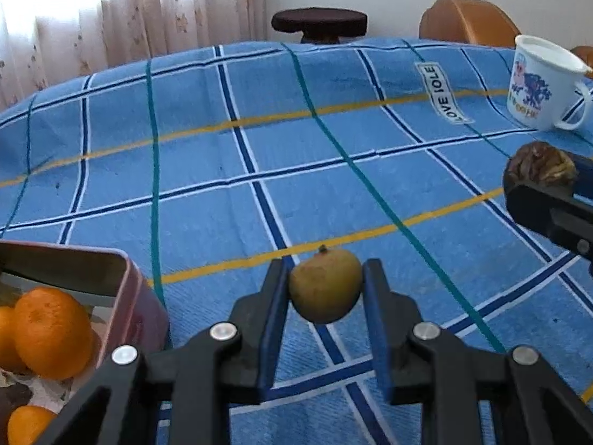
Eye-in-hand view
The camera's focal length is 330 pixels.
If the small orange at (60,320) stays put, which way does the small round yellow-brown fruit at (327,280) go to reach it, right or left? Left
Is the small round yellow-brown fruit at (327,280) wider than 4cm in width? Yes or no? No
